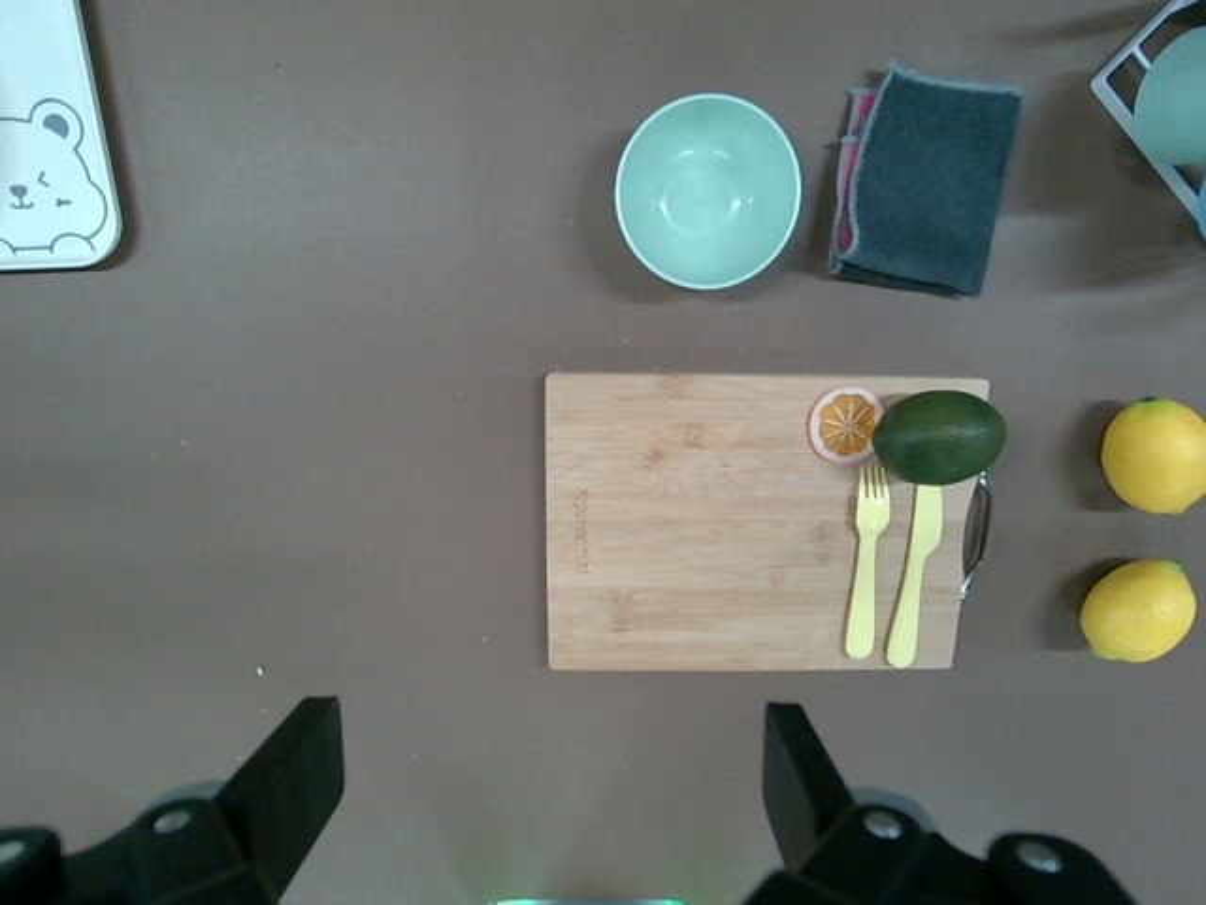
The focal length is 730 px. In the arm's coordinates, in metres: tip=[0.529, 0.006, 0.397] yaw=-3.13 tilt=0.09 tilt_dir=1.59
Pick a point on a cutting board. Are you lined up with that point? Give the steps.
Cutting board: at (701, 526)
Where the gripper would land: (586, 430)
Error right in the picture ≈ 0.086 m
Error up in the picture ≈ -0.077 m
Picture right, in the arm's axes = (cos(yaw), sin(yaw)) = (cos(-3.13), sin(-3.13)) = (-1.000, -0.012)
Picture up, in the arm's axes = (-sin(yaw), cos(yaw)) = (0.012, -1.000)
Move = error right × picture right + error up × picture up = 0.086 × (-1.000, -0.012) + (-0.077) × (0.012, -1.000) = (-0.087, 0.076) m
Target = tip + move = (0.529, 0.006) + (-0.087, 0.076) = (0.442, 0.082) m
Distance to move = √((-0.087)² + 0.076²) = 0.116 m
Lined up (within 0.02 m)? 0.116 ≥ 0.02, so no
